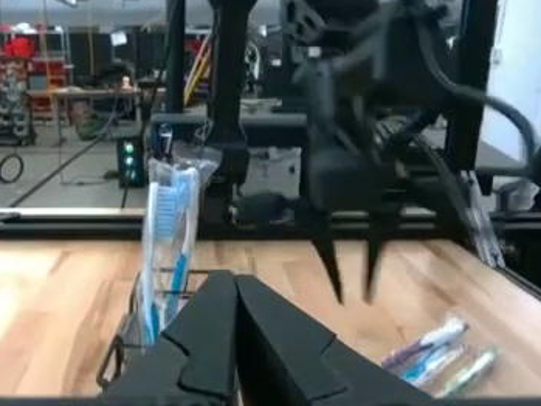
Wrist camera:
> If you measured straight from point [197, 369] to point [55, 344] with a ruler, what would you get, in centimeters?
around 48.6 centimeters
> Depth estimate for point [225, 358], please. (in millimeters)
around 68 millimeters
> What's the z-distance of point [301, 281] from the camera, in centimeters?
around 67.7 centimeters
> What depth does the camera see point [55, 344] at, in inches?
around 19.0 inches
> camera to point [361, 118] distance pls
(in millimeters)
around 381 millimeters
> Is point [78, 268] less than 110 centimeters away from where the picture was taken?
yes
